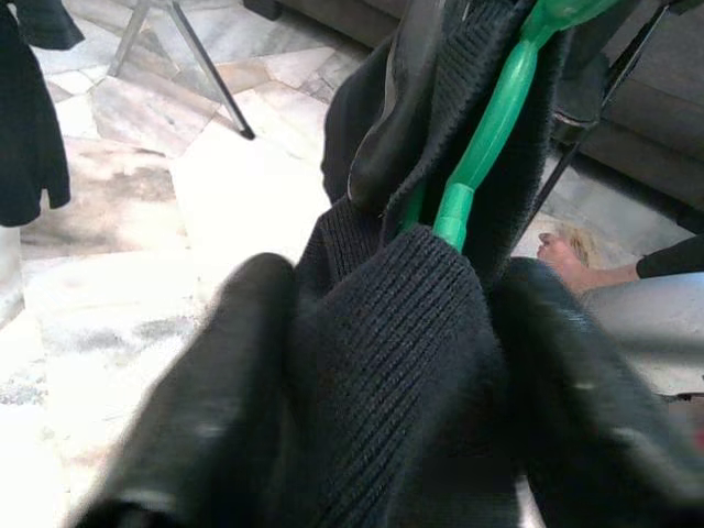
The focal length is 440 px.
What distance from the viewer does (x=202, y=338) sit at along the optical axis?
66 millimetres

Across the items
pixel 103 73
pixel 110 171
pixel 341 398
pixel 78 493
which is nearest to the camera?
pixel 341 398

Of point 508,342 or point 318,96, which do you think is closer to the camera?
point 508,342

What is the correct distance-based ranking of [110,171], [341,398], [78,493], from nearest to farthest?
1. [341,398]
2. [78,493]
3. [110,171]

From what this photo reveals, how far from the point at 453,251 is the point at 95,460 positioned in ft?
2.625

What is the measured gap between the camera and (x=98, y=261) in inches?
33.49

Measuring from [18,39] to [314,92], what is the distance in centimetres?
79.1

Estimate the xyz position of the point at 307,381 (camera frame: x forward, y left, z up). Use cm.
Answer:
(6.6, 0.7, -1.7)

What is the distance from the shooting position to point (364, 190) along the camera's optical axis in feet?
0.315

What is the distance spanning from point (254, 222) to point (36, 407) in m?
0.515

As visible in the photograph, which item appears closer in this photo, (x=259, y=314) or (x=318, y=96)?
(x=259, y=314)

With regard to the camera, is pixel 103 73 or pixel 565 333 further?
pixel 103 73

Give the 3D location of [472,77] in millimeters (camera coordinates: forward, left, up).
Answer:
(72, -20, 31)

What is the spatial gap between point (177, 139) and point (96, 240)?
0.325 meters

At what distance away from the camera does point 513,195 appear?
0.242 feet

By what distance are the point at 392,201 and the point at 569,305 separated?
0.112 ft

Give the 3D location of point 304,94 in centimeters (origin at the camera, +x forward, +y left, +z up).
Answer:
(124.0, 13.7, 49.0)

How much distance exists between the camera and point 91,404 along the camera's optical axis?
718 mm

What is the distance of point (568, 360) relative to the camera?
64 mm

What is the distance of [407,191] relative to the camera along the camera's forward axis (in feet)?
0.245

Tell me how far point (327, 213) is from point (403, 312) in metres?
0.051

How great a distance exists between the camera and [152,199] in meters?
0.948

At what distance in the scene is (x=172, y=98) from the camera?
44.16 inches
